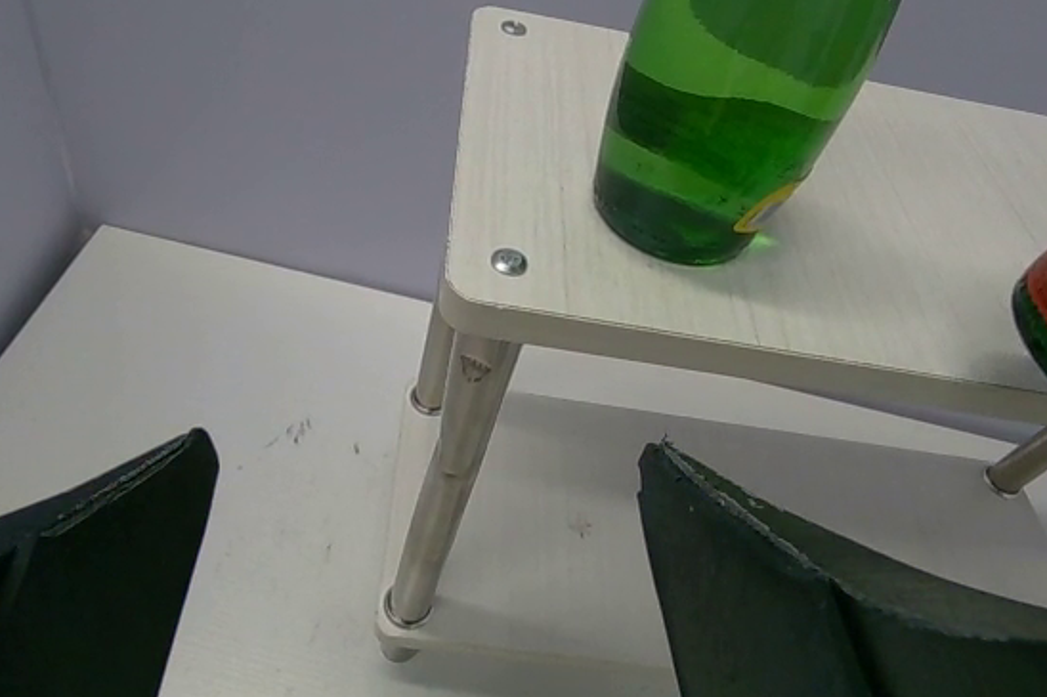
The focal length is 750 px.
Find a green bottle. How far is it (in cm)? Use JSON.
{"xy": [765, 20], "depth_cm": 18.9}
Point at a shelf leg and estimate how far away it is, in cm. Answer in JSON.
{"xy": [1044, 449], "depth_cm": 55.0}
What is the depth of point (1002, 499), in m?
0.582
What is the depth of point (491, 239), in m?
0.245
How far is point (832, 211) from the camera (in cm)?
28.9
